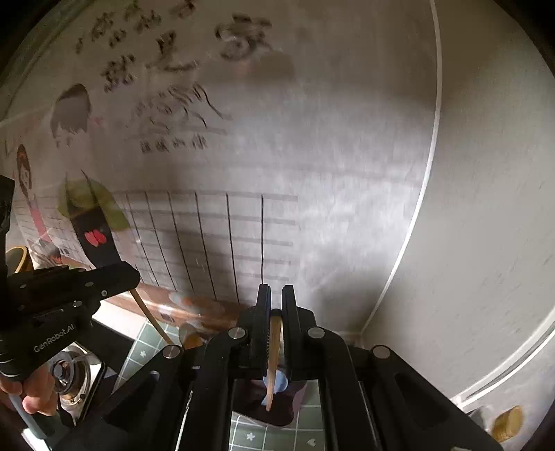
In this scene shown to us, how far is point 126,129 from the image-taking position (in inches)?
7.82

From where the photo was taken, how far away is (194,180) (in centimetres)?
23.2

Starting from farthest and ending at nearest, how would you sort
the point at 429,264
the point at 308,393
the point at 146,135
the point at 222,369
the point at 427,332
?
1. the point at 308,393
2. the point at 146,135
3. the point at 429,264
4. the point at 427,332
5. the point at 222,369

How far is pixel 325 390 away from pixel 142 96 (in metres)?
0.299

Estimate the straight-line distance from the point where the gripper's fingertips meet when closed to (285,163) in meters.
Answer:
0.137

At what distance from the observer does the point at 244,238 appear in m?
0.268

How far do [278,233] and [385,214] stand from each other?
13.1cm

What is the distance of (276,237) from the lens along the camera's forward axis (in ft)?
0.857

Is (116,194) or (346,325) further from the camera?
(346,325)

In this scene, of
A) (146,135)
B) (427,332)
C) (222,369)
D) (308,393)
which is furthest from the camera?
(308,393)

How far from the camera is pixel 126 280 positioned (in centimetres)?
13.8

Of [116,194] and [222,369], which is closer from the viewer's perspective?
[222,369]

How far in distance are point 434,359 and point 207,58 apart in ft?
1.211

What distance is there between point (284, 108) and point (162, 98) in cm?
14.0

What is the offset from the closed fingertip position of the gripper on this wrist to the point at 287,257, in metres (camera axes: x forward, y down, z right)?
(0.148, -0.008, 0.013)

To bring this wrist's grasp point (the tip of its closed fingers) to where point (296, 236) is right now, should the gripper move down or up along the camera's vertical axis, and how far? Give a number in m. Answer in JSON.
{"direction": "up", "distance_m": 0.036}

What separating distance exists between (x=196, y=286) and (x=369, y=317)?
0.301 metres

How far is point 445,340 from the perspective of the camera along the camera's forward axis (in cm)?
12.7

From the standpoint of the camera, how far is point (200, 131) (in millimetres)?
198

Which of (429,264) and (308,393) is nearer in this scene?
(429,264)

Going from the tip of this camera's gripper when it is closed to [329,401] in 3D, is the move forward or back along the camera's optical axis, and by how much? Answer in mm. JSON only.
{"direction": "back", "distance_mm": 85}

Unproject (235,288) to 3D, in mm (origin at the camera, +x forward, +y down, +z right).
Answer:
(323, 82, -64)

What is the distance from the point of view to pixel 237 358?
0.220 ft

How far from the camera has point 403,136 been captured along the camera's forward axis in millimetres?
174

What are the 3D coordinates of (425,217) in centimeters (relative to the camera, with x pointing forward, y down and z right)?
(19.9, -2.0, 16.8)

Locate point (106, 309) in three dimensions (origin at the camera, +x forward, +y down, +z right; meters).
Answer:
(0.409, 0.195, -0.451)

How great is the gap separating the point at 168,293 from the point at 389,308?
38.2cm
